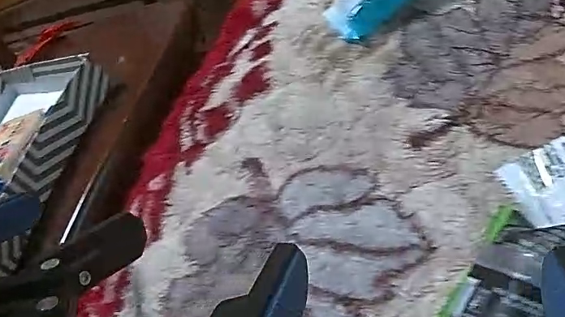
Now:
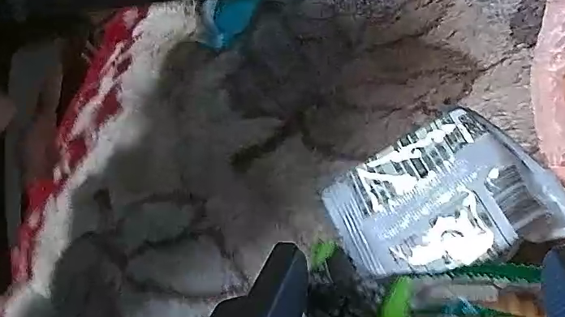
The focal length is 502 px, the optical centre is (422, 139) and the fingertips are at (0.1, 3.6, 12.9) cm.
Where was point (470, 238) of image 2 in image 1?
out of view
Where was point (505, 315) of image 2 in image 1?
out of view
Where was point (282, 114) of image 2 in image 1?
[447, 107]
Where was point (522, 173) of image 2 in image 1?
out of view
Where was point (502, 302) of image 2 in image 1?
out of view
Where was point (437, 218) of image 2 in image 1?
out of view
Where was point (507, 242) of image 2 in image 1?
out of view
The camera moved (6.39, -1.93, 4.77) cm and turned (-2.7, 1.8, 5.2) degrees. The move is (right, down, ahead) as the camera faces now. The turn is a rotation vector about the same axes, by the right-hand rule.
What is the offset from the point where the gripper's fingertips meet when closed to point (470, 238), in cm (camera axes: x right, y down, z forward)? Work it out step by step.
Match in image 1: out of view, so can't triangulate
Depth: about 14.4 cm
Right of the camera = (x - centre x) * depth / focal length = (470 - 422) * 14.4 / 502 = 1.4 cm
Down from the camera = (y - centre y) * depth / focal length = (238 - 139) * 14.4 / 502 = 2.8 cm
Offset = (right, down, depth) - fingertips = (1.4, 2.8, 14.4) - (0.1, 3.6, 12.9) = (1.3, -0.8, 1.5) cm
Between the fingers? no
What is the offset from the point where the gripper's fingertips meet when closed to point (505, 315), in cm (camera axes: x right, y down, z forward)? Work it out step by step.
Match in image 1: out of view, so can't triangulate
Depth: about 13.1 cm
Right of the camera: about 2.3 cm
Down from the camera: about 4.9 cm
Offset = (right, down, depth) - fingertips = (2.3, 4.9, 13.1) - (0.1, 3.6, 12.9) = (2.2, 1.3, 0.2) cm
Between the fingers? maybe
